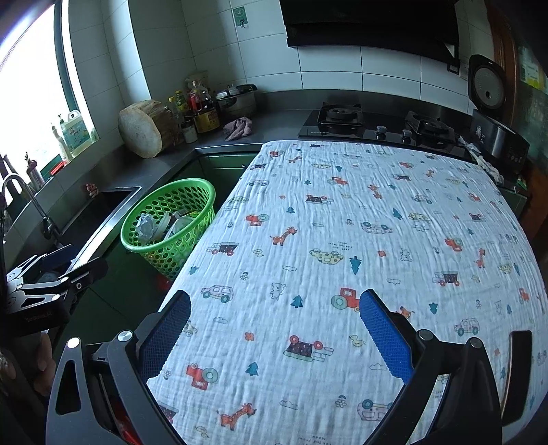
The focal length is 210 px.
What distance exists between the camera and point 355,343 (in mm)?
216

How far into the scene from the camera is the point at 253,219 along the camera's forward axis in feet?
1.317

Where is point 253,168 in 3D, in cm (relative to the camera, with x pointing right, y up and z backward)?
(-5.2, 17.2, -54.6)

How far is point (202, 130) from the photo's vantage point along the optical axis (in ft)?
2.962

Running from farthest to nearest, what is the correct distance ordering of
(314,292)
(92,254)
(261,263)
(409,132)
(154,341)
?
(409,132) → (92,254) → (261,263) → (314,292) → (154,341)

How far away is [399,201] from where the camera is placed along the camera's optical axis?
1.224ft

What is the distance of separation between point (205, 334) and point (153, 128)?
2.794 feet

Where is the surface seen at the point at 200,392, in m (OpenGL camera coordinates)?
(-0.089, -0.197, -0.194)

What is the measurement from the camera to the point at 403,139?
2.067ft

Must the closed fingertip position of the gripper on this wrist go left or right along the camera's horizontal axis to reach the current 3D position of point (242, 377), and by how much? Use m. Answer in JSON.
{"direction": "left", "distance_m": 0.038}

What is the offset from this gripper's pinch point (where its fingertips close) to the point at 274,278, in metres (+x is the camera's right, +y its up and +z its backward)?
(0.000, -0.030, -0.173)

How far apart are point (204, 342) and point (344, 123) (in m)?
0.871

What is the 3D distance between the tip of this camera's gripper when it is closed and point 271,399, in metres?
0.162

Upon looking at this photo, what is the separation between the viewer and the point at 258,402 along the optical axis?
0.600 ft

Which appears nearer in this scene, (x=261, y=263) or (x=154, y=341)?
(x=154, y=341)

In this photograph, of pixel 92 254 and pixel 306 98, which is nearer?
pixel 92 254

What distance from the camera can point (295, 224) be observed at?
14.71 inches

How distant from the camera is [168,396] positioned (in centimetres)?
18.8

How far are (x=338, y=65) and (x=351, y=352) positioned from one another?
3.851ft

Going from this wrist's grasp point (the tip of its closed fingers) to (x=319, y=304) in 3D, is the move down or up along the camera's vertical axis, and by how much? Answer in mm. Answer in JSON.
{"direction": "down", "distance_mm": 57}

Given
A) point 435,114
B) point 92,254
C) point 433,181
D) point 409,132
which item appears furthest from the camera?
point 435,114

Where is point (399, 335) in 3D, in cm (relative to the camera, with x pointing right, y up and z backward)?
(5.2, -4.2, -6.8)

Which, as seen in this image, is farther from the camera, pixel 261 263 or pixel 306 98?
pixel 306 98

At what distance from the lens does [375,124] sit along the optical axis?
0.756 meters

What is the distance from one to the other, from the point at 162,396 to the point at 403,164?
0.703 meters

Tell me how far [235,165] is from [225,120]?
367mm

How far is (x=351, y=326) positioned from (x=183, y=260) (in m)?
0.375
